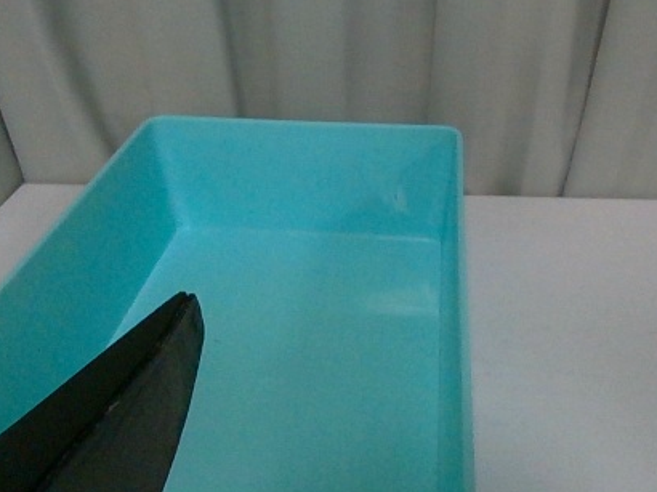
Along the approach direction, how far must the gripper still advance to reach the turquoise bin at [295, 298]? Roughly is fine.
That'd be 0.28 meters.
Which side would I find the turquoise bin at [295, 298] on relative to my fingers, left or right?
Going by the photo, left.
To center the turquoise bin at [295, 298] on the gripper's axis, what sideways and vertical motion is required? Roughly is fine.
You'd move 0.08 meters to the left and 0.25 meters down.
